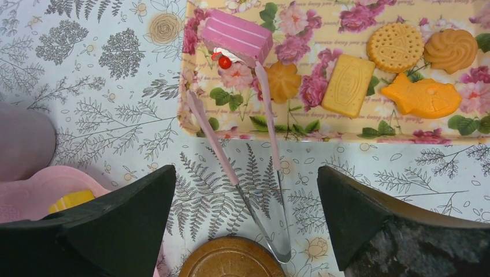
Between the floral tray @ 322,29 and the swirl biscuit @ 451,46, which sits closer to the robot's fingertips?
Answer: The floral tray
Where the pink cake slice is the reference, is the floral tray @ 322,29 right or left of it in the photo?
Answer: Right
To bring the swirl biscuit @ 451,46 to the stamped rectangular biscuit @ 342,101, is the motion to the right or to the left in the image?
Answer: Left
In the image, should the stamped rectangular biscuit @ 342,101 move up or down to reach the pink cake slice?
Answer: Up
